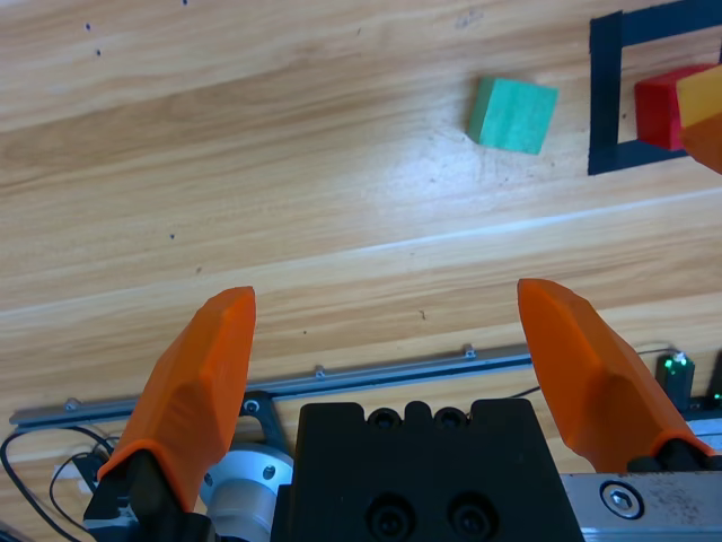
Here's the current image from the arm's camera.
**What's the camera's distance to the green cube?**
approximately 27.2 cm

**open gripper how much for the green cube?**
approximately 5.5 cm

